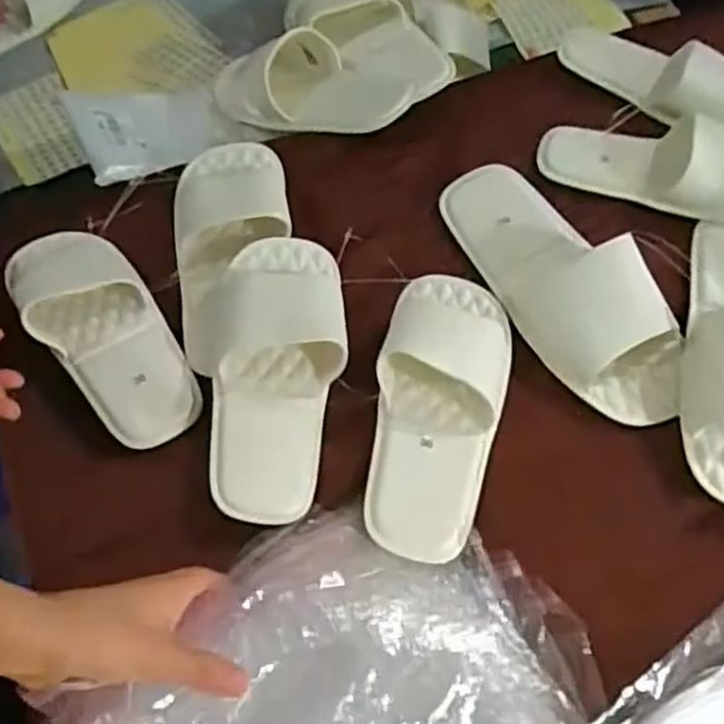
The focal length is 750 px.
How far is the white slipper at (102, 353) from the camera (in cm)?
62.0
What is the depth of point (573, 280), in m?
0.599
